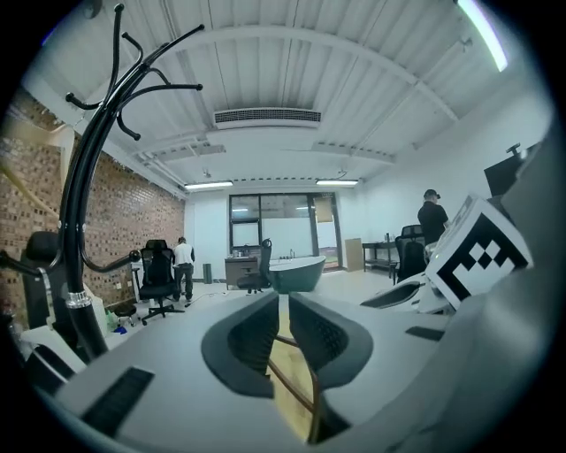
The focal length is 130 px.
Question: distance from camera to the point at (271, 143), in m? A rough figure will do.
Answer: Looks like 2.39 m.

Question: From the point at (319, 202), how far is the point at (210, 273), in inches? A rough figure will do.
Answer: About 194 in, straight-line.

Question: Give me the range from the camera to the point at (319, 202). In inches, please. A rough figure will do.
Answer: Approximately 207 in.

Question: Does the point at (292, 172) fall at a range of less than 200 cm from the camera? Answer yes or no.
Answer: No

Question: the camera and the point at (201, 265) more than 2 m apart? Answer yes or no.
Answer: Yes

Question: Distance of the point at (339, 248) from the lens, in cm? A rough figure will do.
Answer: 502 cm or so.

